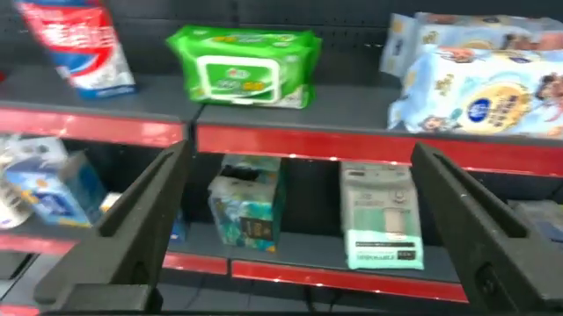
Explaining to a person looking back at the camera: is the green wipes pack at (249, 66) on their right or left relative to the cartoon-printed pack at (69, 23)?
Left.
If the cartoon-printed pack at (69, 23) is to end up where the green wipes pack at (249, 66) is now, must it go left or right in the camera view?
Right.
